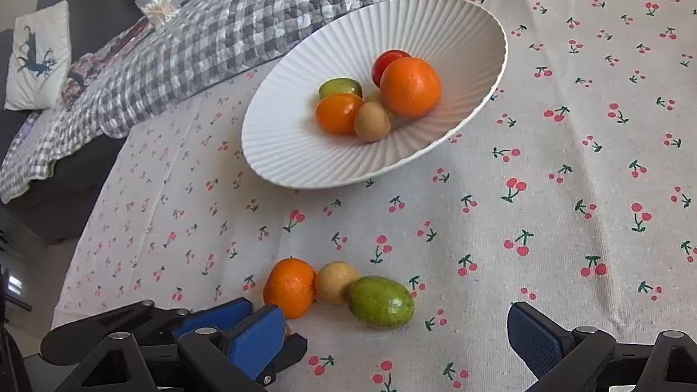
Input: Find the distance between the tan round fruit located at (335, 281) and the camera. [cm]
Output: 21.5 centimetres
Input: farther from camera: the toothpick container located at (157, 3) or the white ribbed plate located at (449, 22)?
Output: The toothpick container
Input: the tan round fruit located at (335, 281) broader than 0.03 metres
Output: No
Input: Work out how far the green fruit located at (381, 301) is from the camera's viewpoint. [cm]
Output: 19.9 centimetres
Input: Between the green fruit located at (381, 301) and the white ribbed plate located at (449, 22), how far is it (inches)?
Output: 9.0 inches
